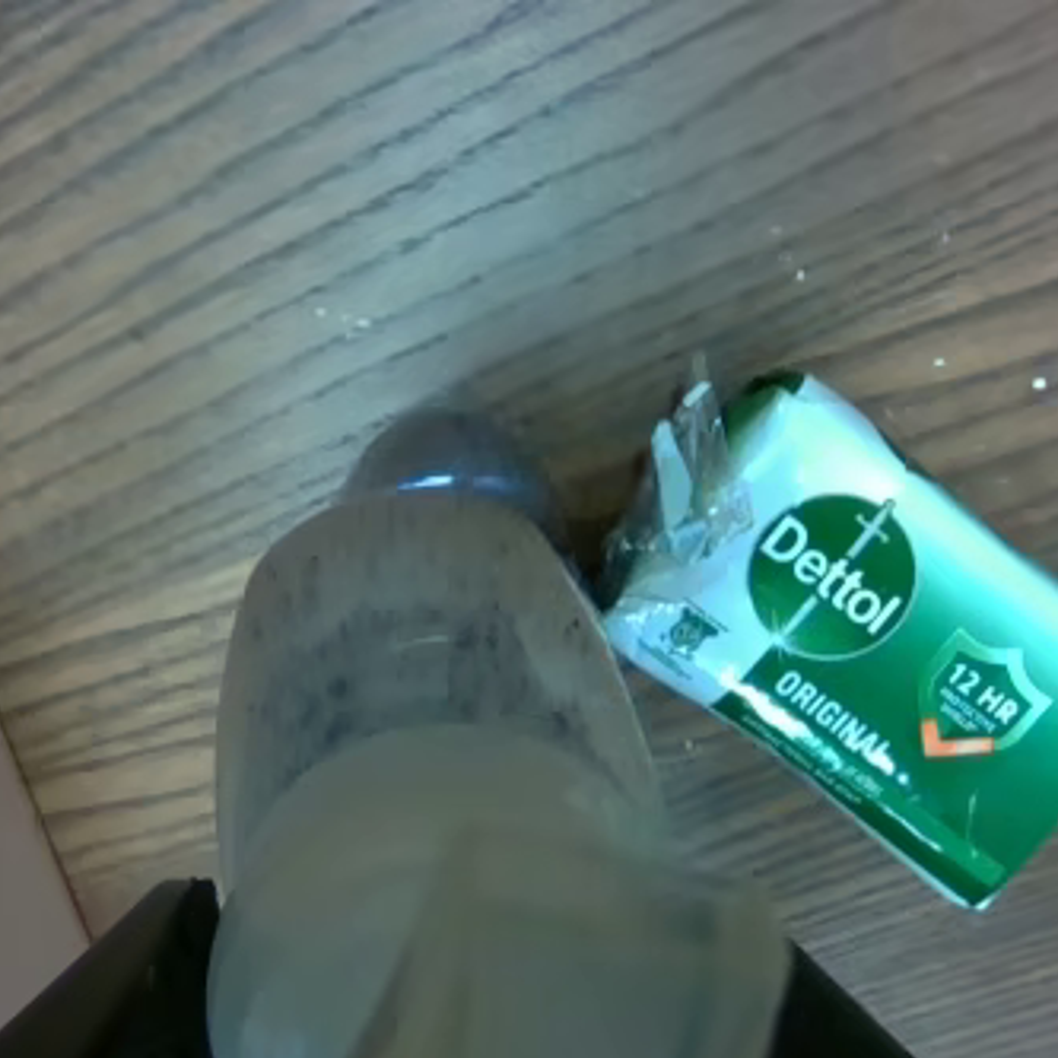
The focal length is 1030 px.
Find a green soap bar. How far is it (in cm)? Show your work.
Location: (894, 649)
Endpoints: (759, 744), (956, 503)
Apparent size = √((956 - 759)² + (744 - 503)²) = 311 px
Real size ≈ 5.2 cm
Depth = focal length · real size / apparent size = 1030 · 5.2 / 311 = 17.2 cm
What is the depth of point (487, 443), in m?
0.18
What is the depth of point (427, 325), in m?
0.20
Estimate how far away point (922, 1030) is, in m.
0.22
